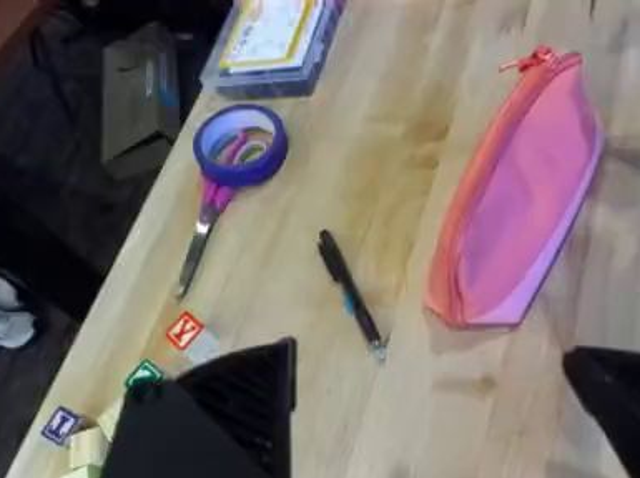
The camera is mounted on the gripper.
[request] length the bag seen at x=516, y=191 please
(in cm)
[reply] 22.5
[request] Depth estimate for the bag seen at x=516, y=191, please. (in cm)
[reply] 43.0
